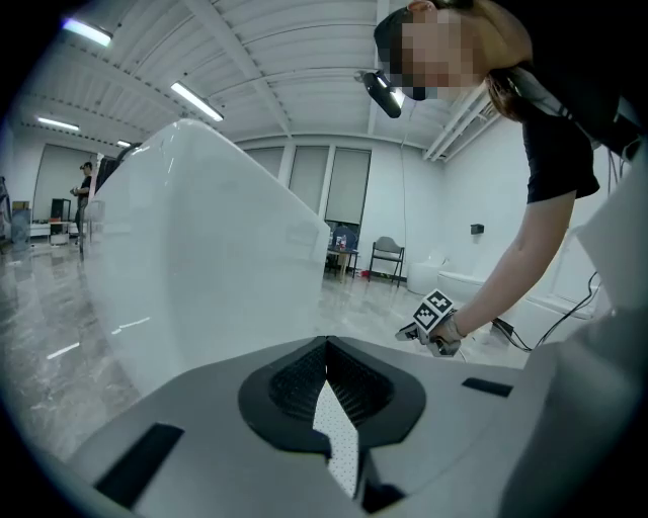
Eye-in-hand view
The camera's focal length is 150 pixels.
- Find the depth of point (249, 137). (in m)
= 2.84
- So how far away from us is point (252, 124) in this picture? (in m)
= 2.62
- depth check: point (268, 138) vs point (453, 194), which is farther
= point (268, 138)
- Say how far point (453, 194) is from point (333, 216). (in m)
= 2.41
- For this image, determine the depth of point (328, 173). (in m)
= 2.97
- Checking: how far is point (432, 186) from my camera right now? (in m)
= 2.56
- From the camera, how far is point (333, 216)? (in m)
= 3.16
